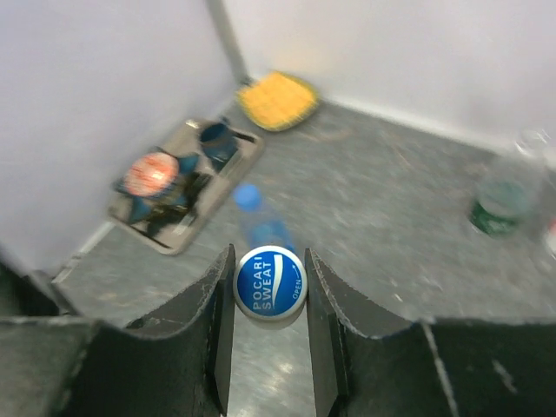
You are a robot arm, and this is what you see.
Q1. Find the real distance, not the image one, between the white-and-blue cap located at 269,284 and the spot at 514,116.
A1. 67.6 cm

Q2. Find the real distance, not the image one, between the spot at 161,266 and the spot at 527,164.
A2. 61.9 cm

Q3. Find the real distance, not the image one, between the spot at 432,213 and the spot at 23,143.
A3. 76.8 cm

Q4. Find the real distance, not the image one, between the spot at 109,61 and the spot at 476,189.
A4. 76.2 cm

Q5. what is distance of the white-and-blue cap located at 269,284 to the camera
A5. 11.3 cm

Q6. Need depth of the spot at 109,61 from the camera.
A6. 69.6 cm

